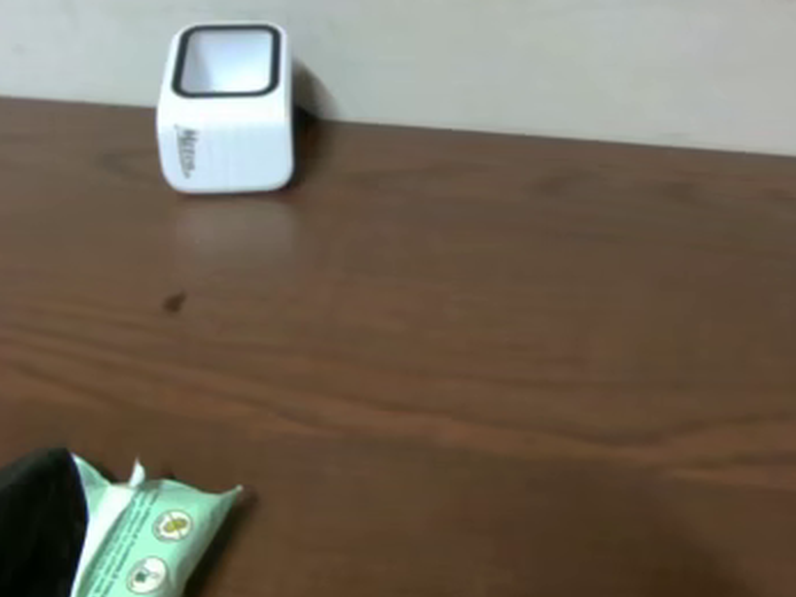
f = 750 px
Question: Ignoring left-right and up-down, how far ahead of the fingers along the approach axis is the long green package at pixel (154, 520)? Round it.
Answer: 0.12 meters

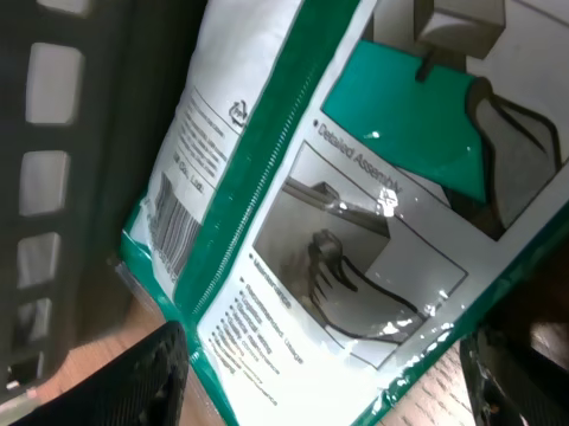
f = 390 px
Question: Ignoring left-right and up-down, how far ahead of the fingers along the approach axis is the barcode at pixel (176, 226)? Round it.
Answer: 0.05 meters

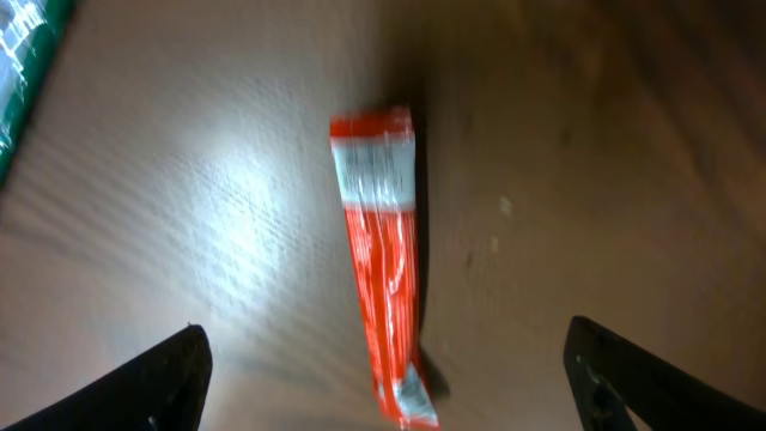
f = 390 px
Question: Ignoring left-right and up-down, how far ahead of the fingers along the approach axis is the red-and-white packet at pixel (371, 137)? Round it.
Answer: 0.06 meters

